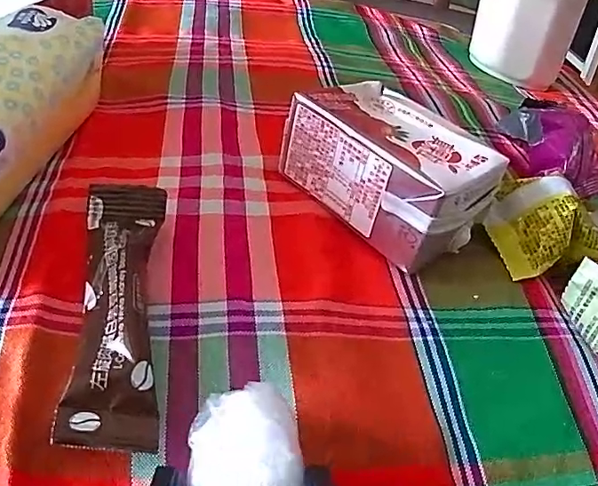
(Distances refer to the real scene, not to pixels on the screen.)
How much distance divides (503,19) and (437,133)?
0.22 m

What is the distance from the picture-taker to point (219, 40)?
338mm

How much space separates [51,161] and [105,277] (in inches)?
3.48

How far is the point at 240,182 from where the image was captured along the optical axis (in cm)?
21.4

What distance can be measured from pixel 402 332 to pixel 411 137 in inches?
2.90

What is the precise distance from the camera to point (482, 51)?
0.39m

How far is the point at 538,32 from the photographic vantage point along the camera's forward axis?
1.163 ft

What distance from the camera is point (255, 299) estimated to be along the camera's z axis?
16.8 cm

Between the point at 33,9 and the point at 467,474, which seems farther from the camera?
the point at 33,9

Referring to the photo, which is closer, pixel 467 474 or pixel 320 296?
pixel 467 474

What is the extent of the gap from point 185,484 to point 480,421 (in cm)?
8.9

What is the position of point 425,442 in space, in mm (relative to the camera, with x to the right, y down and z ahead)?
(35, 53, 140)

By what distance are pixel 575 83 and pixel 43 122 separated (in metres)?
0.43

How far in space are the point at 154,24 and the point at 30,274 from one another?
0.811 ft

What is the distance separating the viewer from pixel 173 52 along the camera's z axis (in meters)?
0.31

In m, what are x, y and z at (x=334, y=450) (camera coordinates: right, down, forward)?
(0.010, 0.053, 0.133)

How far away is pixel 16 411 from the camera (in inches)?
4.78

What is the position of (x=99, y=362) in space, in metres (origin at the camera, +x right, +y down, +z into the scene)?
(-0.051, 0.030, 0.131)

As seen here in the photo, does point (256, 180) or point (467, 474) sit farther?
point (256, 180)

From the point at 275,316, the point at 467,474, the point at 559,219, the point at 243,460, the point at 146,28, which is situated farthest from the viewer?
the point at 146,28

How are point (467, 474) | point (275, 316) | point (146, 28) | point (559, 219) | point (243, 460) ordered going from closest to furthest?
point (243, 460)
point (467, 474)
point (275, 316)
point (559, 219)
point (146, 28)

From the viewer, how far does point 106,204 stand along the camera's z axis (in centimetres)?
17.2

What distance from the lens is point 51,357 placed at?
0.14 meters
